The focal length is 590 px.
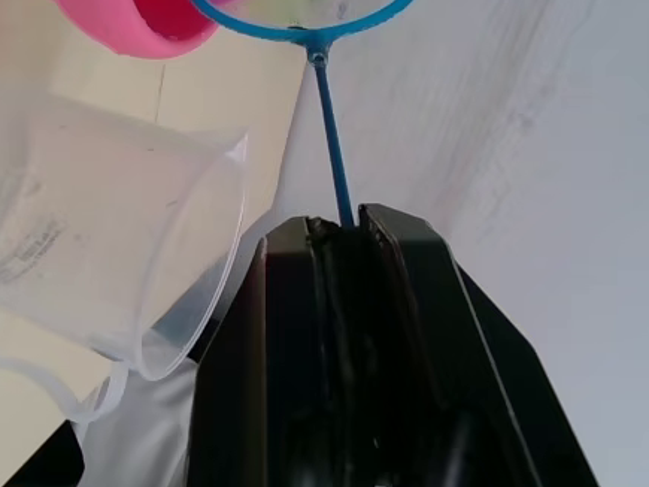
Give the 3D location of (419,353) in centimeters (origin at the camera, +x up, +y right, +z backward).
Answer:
(-1.1, 1.0, -6.2)

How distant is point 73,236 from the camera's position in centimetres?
20.1

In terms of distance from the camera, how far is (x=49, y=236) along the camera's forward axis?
0.668 ft

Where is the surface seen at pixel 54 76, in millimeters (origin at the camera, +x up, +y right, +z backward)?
(78, -126, -262)

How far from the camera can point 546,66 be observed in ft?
2.32

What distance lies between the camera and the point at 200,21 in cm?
19.5

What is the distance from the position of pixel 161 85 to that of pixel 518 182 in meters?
0.52

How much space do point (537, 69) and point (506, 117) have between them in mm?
66

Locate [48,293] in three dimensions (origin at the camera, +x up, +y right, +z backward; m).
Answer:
(-0.018, -0.101, -0.206)

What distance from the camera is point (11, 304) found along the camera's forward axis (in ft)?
0.71

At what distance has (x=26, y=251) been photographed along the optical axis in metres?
0.21

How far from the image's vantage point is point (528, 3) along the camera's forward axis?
0.69m

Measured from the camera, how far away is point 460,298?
67 mm

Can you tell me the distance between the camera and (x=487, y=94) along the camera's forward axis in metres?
0.74
